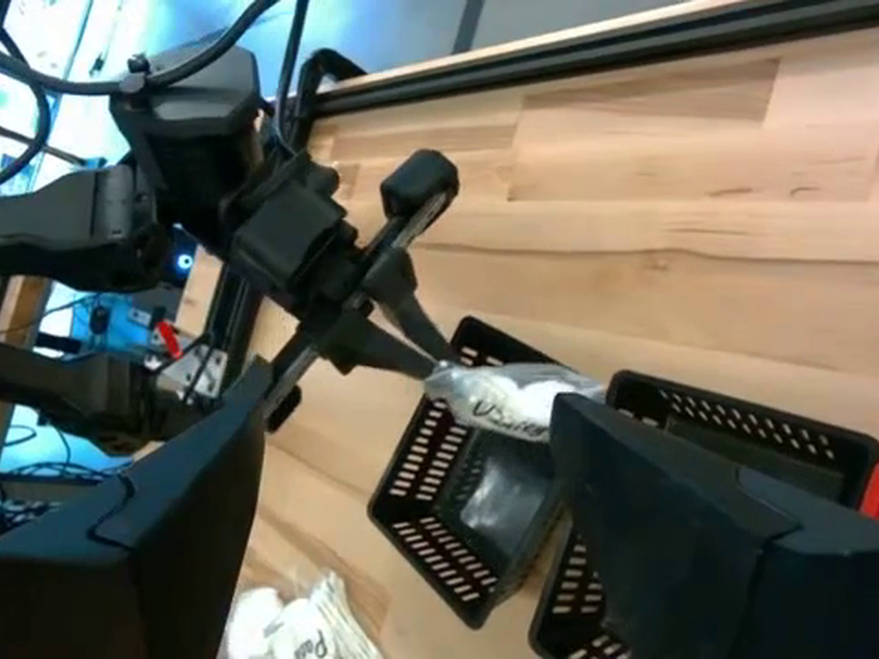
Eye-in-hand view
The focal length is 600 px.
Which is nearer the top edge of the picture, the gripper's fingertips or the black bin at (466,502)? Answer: The gripper's fingertips
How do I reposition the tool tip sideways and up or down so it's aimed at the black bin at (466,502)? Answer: Right by 6.0 cm, down by 20.5 cm
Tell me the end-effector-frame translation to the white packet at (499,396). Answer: Right by 6.0 cm, down by 8.7 cm, forward by 18.2 cm
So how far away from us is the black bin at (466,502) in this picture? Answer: 41.5 cm
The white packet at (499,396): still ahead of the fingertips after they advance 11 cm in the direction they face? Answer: Yes
